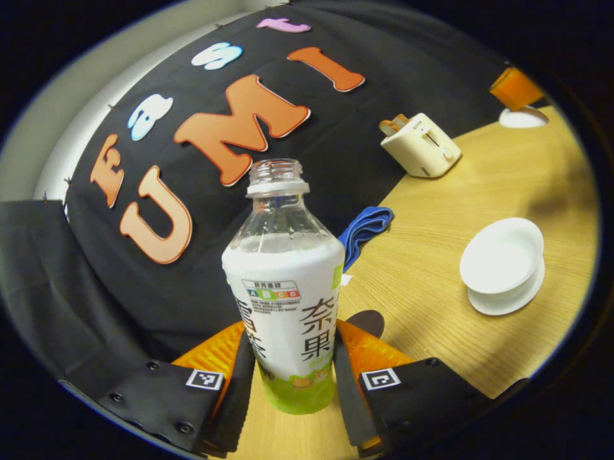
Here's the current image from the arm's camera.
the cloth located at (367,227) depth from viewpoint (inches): 18.8
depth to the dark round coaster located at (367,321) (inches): 9.9
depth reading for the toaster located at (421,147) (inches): 15.4
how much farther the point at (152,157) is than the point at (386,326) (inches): 10.5
